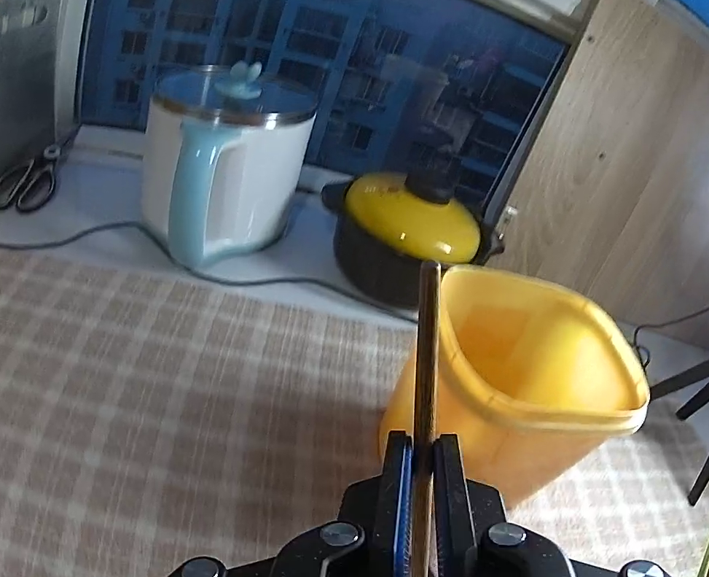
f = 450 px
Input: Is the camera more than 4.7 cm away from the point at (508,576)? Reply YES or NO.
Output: YES.
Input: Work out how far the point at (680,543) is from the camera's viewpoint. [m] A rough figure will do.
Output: ~0.29 m.
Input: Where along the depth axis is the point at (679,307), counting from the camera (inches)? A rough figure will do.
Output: ~23 in.
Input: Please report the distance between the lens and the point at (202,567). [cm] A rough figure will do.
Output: ~7 cm.
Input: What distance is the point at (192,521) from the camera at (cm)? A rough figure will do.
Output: ~24 cm.
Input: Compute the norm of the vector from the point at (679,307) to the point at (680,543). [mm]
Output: ~414 mm.
